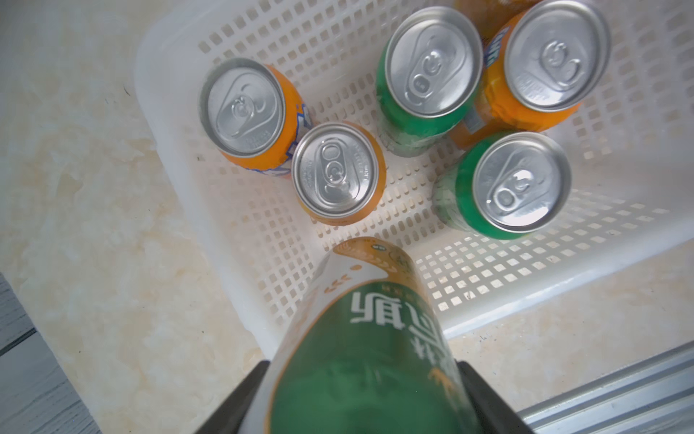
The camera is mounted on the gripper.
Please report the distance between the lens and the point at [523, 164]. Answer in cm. ~13.8 cm
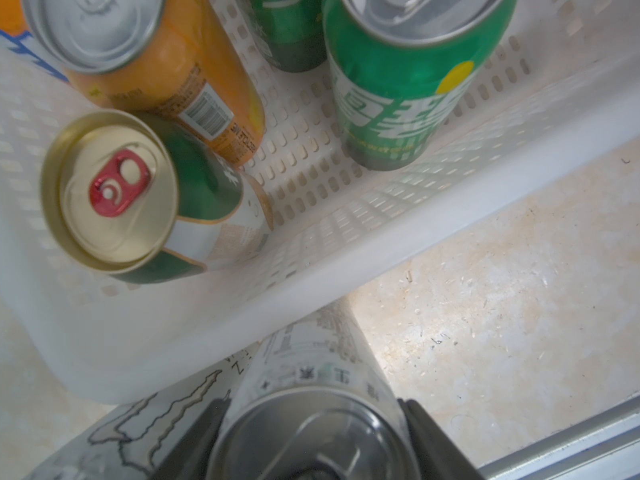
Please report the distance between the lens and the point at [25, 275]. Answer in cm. ~11.2 cm
